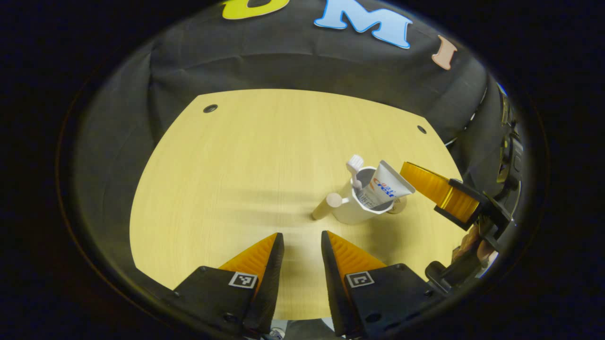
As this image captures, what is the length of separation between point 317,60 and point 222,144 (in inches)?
16.34

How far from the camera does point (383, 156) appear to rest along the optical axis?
349mm

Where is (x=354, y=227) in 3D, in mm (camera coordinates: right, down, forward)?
(95, 113, 247)

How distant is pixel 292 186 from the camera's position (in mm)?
279

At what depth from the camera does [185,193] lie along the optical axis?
0.773 feet

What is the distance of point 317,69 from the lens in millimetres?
398

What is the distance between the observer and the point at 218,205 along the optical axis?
238mm

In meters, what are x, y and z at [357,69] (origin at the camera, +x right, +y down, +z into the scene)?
(0.188, -0.406, 0.378)

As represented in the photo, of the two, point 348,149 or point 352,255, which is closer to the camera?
point 352,255

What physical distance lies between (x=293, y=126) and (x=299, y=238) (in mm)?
287

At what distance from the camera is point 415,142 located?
401 mm

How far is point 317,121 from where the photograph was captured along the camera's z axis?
1.252 feet

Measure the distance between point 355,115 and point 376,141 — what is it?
0.125 m

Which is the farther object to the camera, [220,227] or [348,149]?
[348,149]

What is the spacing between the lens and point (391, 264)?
0.208 m

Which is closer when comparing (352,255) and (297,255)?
(352,255)

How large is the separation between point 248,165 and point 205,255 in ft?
0.711

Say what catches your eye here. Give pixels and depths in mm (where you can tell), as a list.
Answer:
- round coaster (400, 204): 281 mm
- white cup (357, 208)
- white toothbrush (354, 166)
- light wooden tabletop (246, 160): 296 mm
- toothpaste tube (385, 186)
